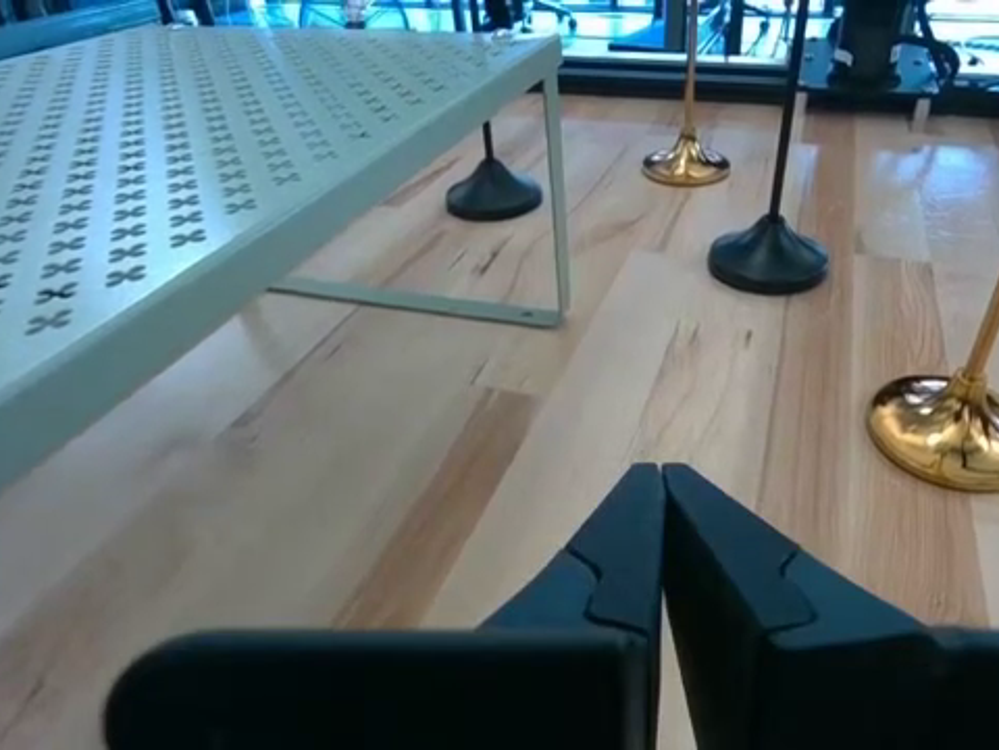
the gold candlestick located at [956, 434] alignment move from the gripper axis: right by 133 mm, down by 57 mm
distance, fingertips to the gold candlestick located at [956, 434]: 210 mm
